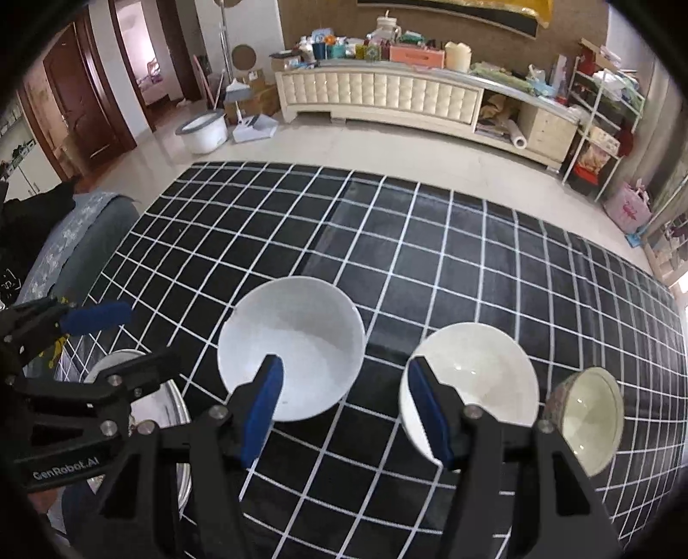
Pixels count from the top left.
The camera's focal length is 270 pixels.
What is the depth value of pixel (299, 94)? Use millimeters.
1184

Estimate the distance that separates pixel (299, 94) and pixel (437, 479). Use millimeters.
1680

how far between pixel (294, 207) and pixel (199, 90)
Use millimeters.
3433

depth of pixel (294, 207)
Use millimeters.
333

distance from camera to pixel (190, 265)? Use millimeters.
295

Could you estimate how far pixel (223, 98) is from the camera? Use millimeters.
1398

